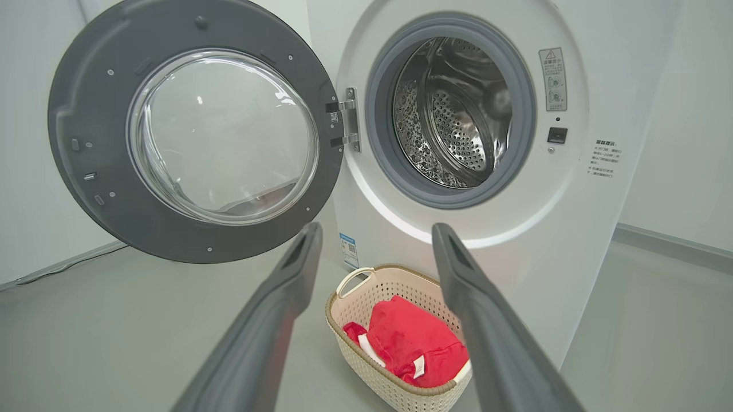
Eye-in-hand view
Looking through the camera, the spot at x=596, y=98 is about 333 mm away.
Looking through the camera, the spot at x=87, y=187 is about 378 mm away.
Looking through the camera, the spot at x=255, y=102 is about 465 mm away.
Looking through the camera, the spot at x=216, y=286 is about 871 mm away.
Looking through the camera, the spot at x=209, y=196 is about 460 mm away.
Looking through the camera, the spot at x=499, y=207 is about 488 mm away.
